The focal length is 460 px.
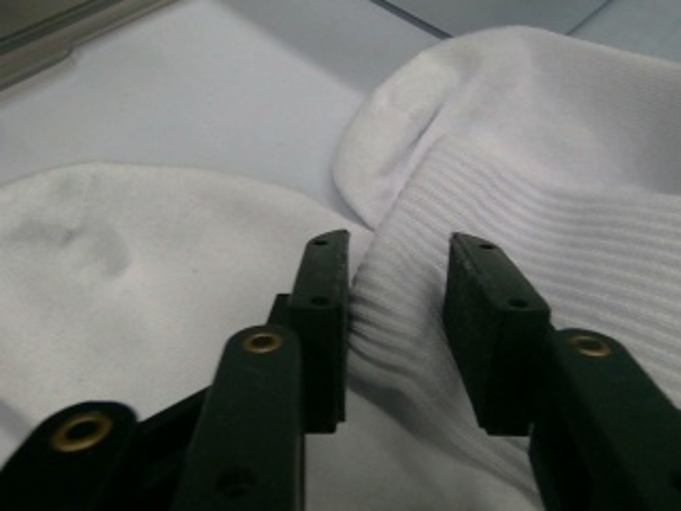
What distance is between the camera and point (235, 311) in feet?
0.333

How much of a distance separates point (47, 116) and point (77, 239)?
7.0cm

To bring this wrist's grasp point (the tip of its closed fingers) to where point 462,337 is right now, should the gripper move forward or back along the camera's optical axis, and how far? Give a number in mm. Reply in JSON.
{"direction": "back", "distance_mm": 30}

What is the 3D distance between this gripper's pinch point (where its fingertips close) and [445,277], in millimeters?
17

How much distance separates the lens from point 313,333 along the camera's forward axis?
71 millimetres

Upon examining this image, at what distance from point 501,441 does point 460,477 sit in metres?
0.016

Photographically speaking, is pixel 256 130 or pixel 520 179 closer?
pixel 520 179

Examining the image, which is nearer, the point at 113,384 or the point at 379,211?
the point at 113,384

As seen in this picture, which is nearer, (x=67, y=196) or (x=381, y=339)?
(x=381, y=339)

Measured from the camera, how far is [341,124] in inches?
5.89

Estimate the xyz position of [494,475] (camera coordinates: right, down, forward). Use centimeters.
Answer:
(3.0, 4.3, 8.8)

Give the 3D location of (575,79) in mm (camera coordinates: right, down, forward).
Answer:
(62, -46, 118)

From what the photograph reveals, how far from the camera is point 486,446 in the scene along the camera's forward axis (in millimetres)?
90

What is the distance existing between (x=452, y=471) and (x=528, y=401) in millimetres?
34

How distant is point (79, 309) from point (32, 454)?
0.176 ft

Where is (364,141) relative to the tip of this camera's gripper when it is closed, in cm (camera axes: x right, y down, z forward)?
(-0.7, -3.7, 1.3)

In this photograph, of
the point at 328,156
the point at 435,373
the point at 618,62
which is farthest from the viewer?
the point at 328,156

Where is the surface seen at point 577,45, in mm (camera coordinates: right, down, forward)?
(62, -55, 117)

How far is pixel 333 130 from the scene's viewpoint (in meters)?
0.148

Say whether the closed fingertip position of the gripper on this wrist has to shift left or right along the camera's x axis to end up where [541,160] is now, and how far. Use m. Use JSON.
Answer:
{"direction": "right", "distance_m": 0.038}

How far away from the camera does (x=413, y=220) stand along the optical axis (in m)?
0.104

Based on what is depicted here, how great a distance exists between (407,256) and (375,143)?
0.125 feet

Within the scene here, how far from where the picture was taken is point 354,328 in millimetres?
93

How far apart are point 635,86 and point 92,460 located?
5.13 inches

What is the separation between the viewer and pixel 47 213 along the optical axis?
11.1 centimetres

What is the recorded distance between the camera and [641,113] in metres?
0.108

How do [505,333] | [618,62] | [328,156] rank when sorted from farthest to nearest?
[328,156] > [618,62] > [505,333]
